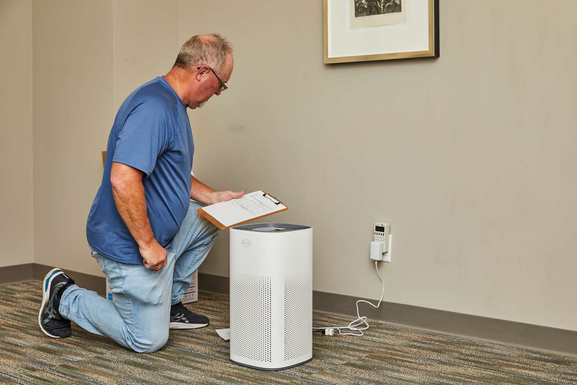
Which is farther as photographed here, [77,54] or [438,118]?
[77,54]

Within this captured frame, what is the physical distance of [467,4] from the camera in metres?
2.31

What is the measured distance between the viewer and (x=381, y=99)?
8.34 ft

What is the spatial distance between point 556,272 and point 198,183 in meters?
1.48

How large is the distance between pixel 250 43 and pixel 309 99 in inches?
18.8

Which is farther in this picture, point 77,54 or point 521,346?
point 77,54

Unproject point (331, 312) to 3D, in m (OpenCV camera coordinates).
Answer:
(0.20, 0.56, 2.73)

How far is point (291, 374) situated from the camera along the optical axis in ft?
6.30

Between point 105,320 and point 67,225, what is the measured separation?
4.40 feet

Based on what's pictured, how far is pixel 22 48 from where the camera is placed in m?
3.41

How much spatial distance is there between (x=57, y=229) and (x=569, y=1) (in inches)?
111

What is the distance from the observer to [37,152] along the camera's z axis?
3.47m

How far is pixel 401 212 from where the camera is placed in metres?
2.52

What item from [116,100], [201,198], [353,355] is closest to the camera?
[353,355]

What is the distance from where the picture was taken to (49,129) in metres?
3.39

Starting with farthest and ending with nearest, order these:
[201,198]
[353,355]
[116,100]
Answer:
[116,100] > [201,198] > [353,355]

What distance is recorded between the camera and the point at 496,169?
2279 mm

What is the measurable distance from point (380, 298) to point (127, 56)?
1773 mm

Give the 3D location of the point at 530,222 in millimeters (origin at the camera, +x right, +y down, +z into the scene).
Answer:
(916, 113, 2215)

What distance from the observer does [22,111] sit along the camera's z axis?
3.45 meters

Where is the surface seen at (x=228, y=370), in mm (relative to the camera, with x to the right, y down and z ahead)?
(-201, 593, 1947)

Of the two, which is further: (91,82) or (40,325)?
(91,82)

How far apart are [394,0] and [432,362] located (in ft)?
4.76
